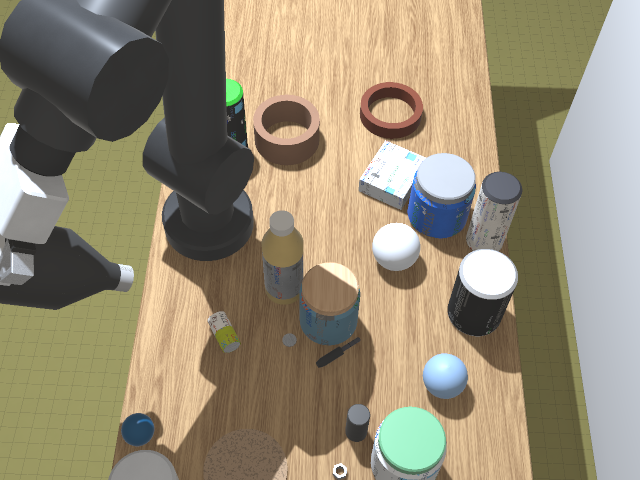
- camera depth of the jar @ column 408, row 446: 925 mm
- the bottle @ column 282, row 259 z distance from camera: 1032 mm
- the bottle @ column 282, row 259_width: 51 mm
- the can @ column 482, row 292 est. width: 72 mm
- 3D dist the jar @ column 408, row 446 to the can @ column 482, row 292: 216 mm
